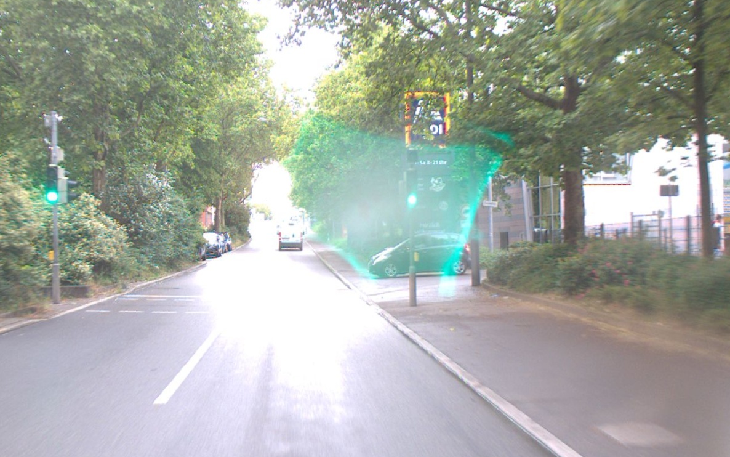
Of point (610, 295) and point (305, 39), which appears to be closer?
point (610, 295)

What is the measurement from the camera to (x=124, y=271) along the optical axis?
2865cm

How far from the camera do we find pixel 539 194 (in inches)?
1831

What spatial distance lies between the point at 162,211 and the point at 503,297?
56.8 ft

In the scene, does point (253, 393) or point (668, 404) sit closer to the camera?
point (668, 404)

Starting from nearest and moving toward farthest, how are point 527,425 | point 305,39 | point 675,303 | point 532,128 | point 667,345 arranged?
point 527,425 → point 667,345 → point 675,303 → point 532,128 → point 305,39

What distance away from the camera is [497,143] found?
933 inches

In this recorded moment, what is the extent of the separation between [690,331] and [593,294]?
19.6 feet

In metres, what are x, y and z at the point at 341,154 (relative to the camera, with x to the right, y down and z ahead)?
(-1.22, -3.60, 51.06)

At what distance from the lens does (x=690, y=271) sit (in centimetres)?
1622

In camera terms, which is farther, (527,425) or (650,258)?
(650,258)

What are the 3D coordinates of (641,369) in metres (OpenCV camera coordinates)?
(3.17, 1.55, 11.58)

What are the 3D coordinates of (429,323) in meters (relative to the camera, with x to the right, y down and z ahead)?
(1.21, 1.69, 18.80)

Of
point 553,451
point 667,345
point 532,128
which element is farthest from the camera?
point 532,128

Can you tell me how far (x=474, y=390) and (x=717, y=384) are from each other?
2401 mm

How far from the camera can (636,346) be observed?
13.6m

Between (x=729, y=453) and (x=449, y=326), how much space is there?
10446 millimetres

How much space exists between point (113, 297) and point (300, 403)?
16225mm

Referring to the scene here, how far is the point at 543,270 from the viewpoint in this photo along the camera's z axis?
23656 mm

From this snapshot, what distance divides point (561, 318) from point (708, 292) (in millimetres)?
4472

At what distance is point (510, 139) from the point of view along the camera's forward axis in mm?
23548

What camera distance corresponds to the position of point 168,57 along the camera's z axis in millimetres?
34564

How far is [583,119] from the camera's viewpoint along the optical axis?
2100 centimetres
